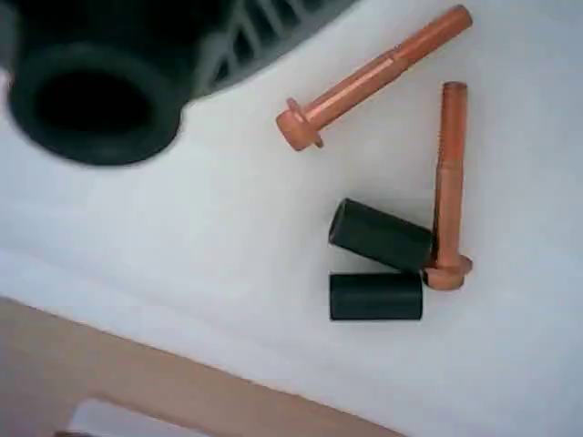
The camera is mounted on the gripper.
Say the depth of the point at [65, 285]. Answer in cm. Approximately 28.6 cm.
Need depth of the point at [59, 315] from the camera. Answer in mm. It's roughly 283 mm from the lens.
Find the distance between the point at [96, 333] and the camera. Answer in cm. Its depth is about 28.4 cm.
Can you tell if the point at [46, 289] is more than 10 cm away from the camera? yes
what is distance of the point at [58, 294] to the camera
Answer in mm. 285 mm, roughly.
